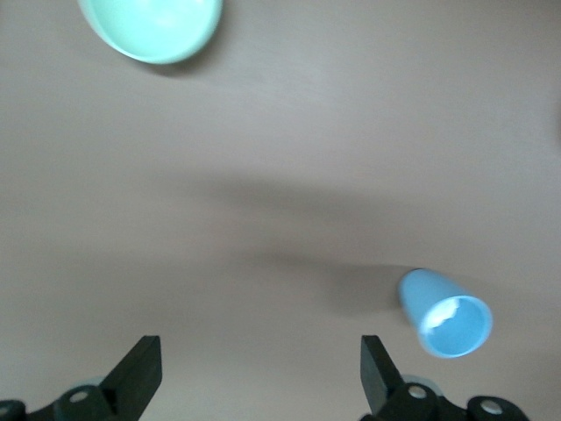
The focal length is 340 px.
**Question:** From this vantage point, how far off is the spot at (402,148)? (Unit: millimeters) No need to be exact. Format: JSON
**Answer:** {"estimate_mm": 432}

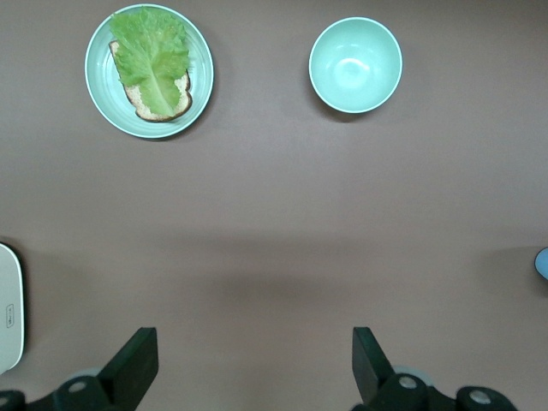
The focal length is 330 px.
**Question:** From this vantage point, how far off is the green plate at (97,81)? (Unit: millimeters) No need to be exact. Format: JSON
**Answer:** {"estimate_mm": 522}

